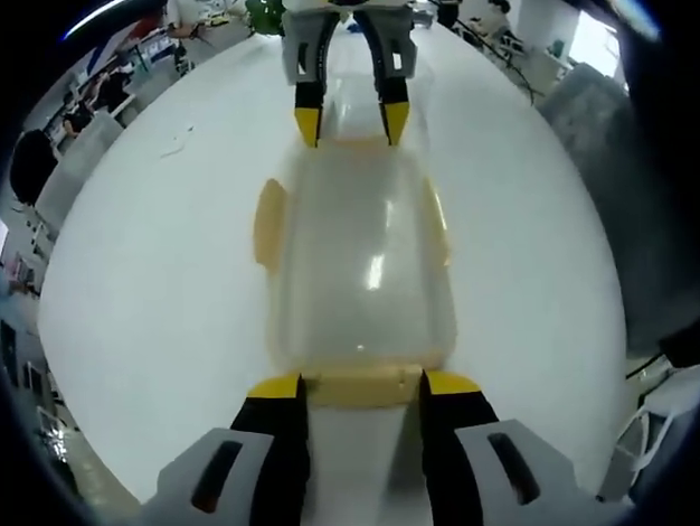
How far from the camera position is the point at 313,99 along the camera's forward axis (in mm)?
155

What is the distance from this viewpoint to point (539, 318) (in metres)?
0.13

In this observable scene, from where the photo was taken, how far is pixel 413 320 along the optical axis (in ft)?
0.44

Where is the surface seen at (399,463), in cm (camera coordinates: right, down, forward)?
(2.8, 11.9, 10.0)

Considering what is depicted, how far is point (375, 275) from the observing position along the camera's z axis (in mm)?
149

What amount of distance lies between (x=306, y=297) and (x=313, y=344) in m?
0.03

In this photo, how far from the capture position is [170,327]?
0.14m

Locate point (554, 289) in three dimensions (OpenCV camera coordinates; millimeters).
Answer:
(163, 21, 136)

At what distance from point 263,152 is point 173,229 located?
0.12 m

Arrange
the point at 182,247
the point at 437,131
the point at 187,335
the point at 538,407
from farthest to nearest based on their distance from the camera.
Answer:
the point at 437,131
the point at 182,247
the point at 187,335
the point at 538,407

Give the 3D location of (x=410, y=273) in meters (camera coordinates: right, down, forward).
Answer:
(0.039, 0.007, 0.148)

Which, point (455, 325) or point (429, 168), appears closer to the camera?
point (455, 325)

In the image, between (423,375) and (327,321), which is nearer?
(423,375)

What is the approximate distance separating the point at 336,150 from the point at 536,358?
0.786ft

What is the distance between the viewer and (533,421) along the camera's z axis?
97 mm

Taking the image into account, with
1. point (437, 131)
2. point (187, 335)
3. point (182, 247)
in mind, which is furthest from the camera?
point (437, 131)

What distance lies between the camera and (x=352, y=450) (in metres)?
0.11

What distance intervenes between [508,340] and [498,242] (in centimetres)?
7.5

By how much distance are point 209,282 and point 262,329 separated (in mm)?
60

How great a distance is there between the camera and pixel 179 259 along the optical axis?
17.0 cm

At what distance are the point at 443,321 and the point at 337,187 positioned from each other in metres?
0.13

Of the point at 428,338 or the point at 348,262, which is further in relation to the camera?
the point at 348,262

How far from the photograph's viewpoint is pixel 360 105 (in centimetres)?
24.6
